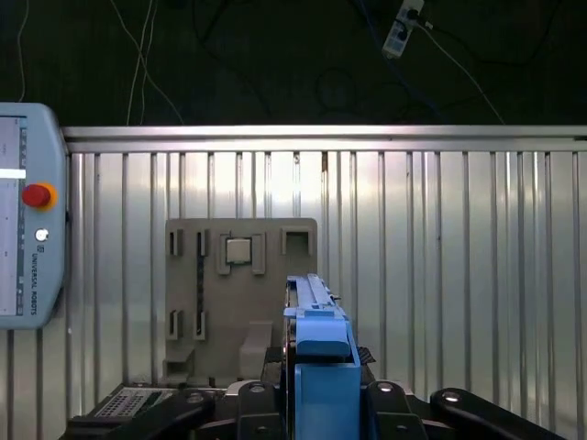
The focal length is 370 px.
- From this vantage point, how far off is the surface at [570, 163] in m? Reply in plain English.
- From the lens, the surface at [570, 163] is about 0.518 m away.
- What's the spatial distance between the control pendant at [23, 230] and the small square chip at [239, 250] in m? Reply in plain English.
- A straight line from the control pendant at [23, 230] to the small square chip at [239, 250] would be 0.284 m long.
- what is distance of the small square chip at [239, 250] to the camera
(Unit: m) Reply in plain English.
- In this image, the depth of the small square chip at [239, 250] is roughly 0.490 m.
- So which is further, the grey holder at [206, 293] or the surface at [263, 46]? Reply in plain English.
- Of the grey holder at [206, 293] and the surface at [263, 46], the camera is farther from the surface at [263, 46].
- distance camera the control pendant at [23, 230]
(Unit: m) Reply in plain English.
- The distance from the camera to the control pendant at [23, 230] comes out to 0.471 m.
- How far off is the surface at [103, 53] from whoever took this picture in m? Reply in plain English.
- The depth of the surface at [103, 53] is 1.351 m.
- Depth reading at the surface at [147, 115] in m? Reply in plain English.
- Relative to the camera, the surface at [147, 115] sits at a depth of 1.347 m.
